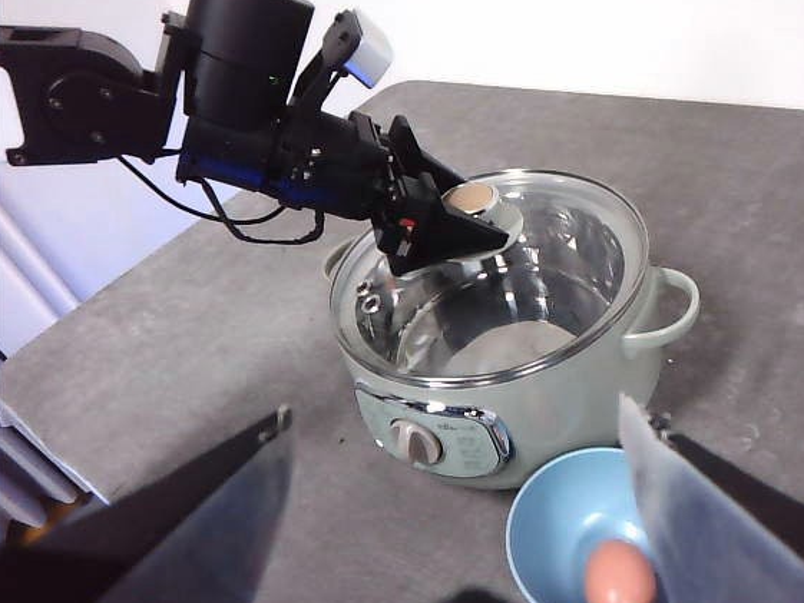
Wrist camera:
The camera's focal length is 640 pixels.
The gripper is lined up with the blue plate at (546, 530) once it moves 5.5 cm right and 22.4 cm down.
Ignoring sideways offset, the lid at (562, 267) is ahead of the fingertips along the tool axis by 39.2 cm.
Relative to the gripper, the lid at (562, 267) is on the right.
The brownish egg at (619, 586) is located 29.8 cm from the end effector's fingertips.
The approach-axis offset between the TCP and the blue plate at (546, 530) is 22.7 cm.
